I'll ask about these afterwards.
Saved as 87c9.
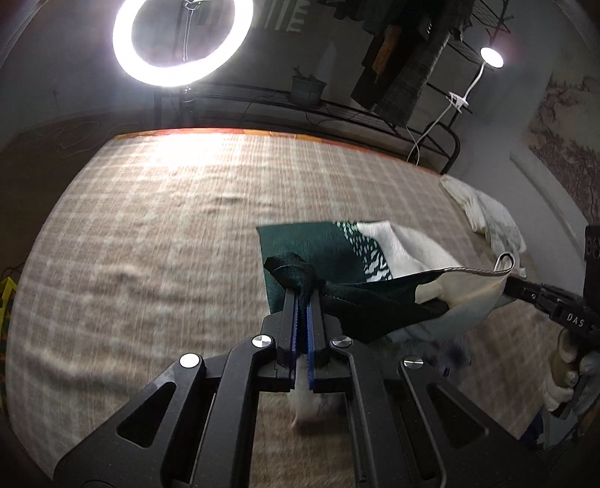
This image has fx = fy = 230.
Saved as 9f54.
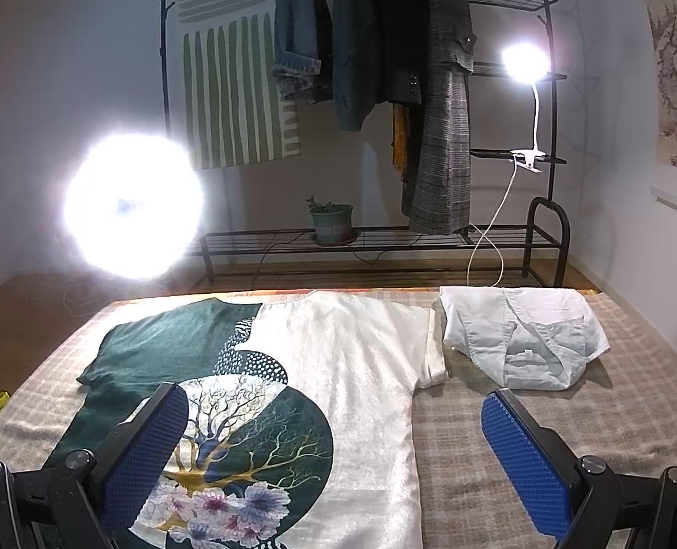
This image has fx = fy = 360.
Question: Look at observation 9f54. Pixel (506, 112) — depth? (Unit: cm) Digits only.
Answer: 133.8

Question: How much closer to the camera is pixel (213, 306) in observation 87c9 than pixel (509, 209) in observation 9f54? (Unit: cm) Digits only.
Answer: 134.9

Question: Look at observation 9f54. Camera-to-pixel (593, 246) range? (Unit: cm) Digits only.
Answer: 133.5

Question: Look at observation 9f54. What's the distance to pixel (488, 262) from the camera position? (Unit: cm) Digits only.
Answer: 154.4

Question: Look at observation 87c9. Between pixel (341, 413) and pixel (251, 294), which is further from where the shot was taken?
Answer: pixel (251, 294)

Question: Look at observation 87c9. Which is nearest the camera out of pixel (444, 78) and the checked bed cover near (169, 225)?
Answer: checked bed cover near (169, 225)

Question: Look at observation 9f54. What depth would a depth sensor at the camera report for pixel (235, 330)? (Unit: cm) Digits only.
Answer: 58.2

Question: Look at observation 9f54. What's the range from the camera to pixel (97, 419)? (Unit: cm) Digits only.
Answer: 38.4

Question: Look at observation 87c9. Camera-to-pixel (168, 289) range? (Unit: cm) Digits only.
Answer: 18.8

